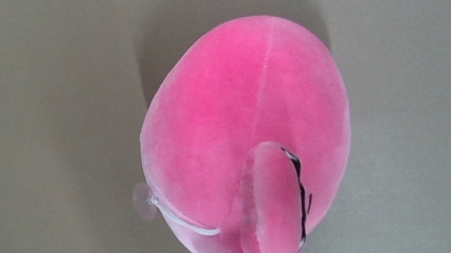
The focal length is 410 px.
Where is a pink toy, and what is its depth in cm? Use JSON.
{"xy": [246, 132], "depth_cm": 22.1}
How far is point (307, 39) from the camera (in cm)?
25.0
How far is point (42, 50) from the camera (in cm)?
36.5
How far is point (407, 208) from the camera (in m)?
0.37
